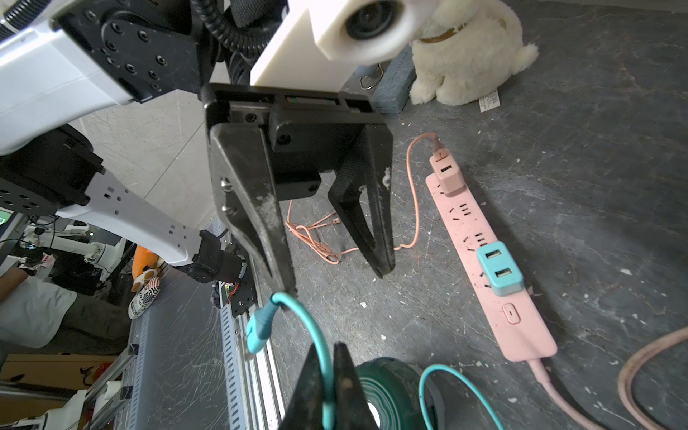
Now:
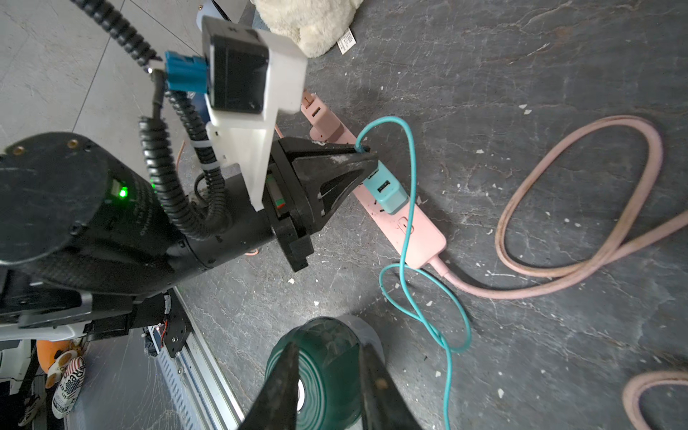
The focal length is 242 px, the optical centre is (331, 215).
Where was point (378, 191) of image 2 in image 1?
[501, 273]
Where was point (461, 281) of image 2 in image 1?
[561, 397]
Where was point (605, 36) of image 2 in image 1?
out of view
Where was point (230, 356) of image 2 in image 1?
[285, 342]
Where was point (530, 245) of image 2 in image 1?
[668, 402]
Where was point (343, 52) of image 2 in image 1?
[482, 110]
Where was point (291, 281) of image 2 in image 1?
[363, 304]
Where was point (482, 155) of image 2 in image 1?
[628, 277]
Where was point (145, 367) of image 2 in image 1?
[208, 313]
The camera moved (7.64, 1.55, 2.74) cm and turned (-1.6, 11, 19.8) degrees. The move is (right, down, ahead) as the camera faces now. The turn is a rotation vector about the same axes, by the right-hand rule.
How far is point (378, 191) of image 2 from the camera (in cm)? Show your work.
Match in image 1: (501, 273)
Lens distortion: small
With the camera's turn undone = (501, 273) rotated by (1.6, -11, -19.8) degrees = (447, 213)
Shift in x = 447 - 378 = 69 px
Pixels from centre = 447 - 331 = 116 px
Depth = (focal length × move right - pixels from centre × move ahead) / shift = (242 × 7.64 - 116 × 2.74) / 69 = (1848.88 - 317.84) / 69 = 1531.04 / 69 = 22.2 cm
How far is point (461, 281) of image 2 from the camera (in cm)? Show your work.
Match in image 1: (561, 397)
Lens distortion: small, but non-square pixels can throw off triangulation
Depth ≈ 23.7 cm
